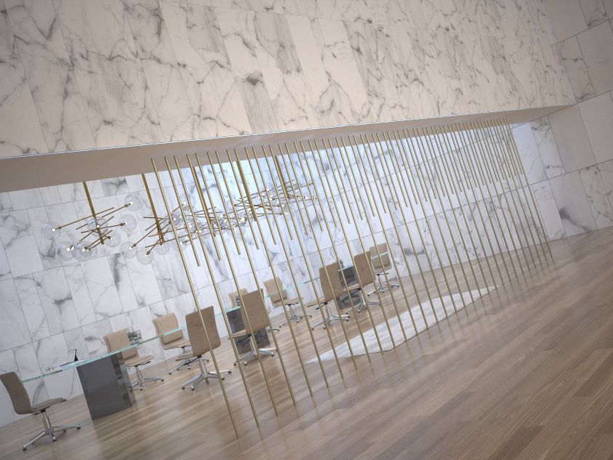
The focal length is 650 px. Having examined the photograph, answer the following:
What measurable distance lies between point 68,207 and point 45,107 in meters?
9.18

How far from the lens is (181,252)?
5.41 m

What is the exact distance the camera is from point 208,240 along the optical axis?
51.1 ft

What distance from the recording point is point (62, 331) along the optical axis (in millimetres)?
12482

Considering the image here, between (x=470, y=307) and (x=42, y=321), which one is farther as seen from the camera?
(x=42, y=321)

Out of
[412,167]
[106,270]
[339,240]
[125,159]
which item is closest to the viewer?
[125,159]

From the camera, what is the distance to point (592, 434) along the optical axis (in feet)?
10.6

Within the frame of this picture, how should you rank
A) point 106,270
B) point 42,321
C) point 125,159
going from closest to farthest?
1. point 125,159
2. point 42,321
3. point 106,270

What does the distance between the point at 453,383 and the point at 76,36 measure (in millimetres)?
3903

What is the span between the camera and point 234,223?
35.0ft

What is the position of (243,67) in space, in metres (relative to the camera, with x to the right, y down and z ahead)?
(-0.59, -1.54, 6.12)

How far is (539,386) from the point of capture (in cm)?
425

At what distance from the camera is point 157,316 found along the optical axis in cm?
1406

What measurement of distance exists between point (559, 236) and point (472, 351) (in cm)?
846

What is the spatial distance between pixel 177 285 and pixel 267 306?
2703mm

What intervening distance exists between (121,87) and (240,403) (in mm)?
3493

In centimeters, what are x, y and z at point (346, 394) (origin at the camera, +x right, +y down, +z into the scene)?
(36, 146, 573)

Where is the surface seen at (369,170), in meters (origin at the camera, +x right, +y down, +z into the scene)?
(1.57, -1.49, 16.15)

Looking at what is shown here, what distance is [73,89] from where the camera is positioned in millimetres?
4762

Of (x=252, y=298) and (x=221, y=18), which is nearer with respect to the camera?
(x=221, y=18)

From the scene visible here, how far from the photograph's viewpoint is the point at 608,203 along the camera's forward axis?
41.4ft

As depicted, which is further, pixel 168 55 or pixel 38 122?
pixel 168 55

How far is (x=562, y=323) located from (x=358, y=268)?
594 centimetres
